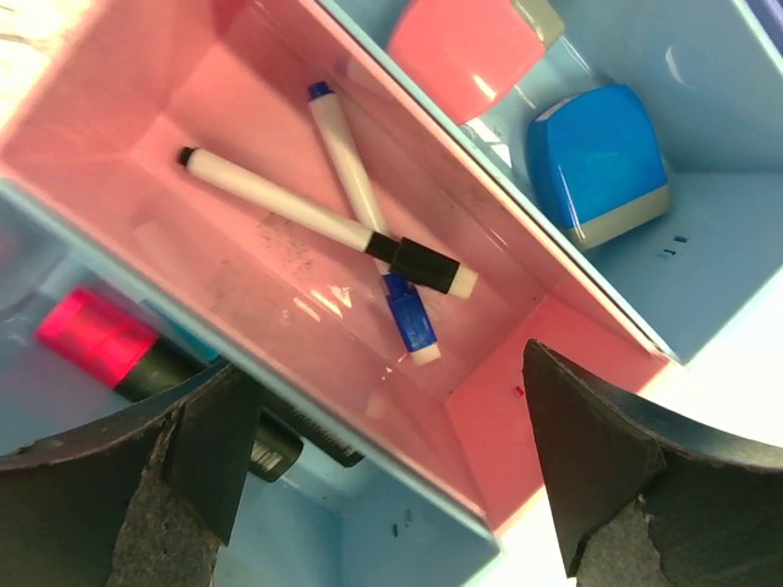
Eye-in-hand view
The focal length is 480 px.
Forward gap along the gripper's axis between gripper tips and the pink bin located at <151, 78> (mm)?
59
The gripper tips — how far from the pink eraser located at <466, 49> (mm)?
101
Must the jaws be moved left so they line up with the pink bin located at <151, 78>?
Yes.
